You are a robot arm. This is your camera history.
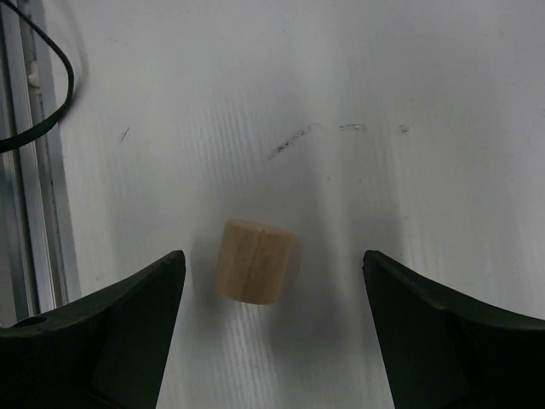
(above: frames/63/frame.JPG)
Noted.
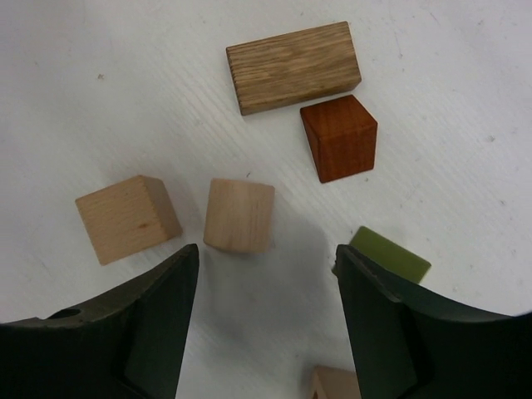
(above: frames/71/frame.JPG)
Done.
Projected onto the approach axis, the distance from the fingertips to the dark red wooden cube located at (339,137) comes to four centimetres.
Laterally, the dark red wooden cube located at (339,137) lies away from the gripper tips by three centimetres right.
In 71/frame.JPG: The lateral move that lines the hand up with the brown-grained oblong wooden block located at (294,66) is one centimetre right.
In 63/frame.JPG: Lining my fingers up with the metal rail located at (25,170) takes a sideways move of thirteen centimetres left.
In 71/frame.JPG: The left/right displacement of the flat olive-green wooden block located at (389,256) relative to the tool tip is six centimetres right.
